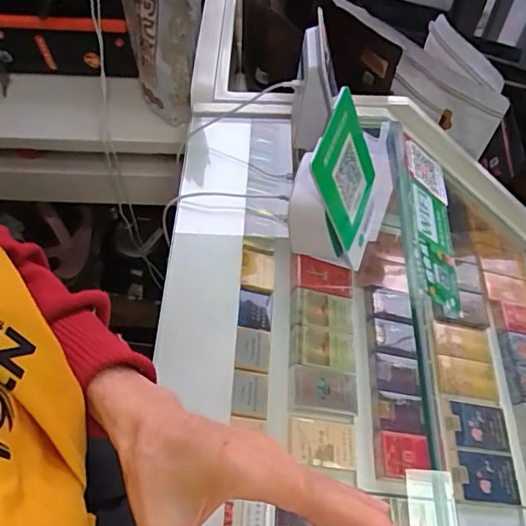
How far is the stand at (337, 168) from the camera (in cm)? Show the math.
Edges: (348, 89), (312, 257)
Actual size: about 17.7 cm
Size in the image = sqrt((348 - 312)^2 + (257 - 89)^2) = 172 px
Focal length: about 510 px
Depth = focal length * actual size / size in the image = 510 * 17.7 / 172 = 52.5 cm
